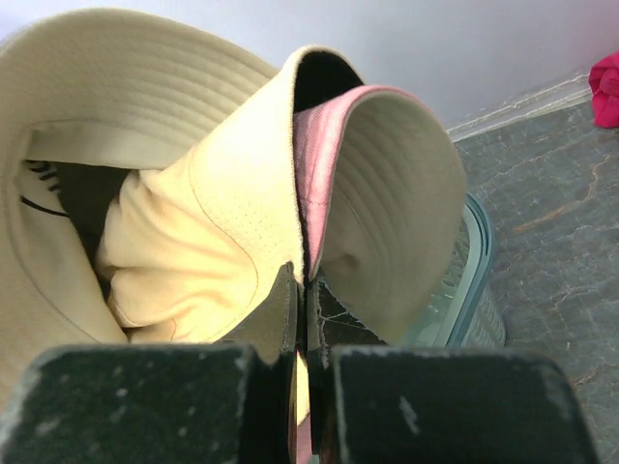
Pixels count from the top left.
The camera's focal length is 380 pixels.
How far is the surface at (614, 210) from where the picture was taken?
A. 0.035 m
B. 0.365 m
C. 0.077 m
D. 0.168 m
B
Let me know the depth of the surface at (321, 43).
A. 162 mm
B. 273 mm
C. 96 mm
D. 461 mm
D
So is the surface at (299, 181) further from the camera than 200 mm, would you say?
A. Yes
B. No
B
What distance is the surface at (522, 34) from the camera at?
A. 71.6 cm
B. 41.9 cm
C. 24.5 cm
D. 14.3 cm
B
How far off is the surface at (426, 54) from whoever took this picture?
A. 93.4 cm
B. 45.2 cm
B
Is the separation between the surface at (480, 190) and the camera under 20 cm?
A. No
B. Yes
A
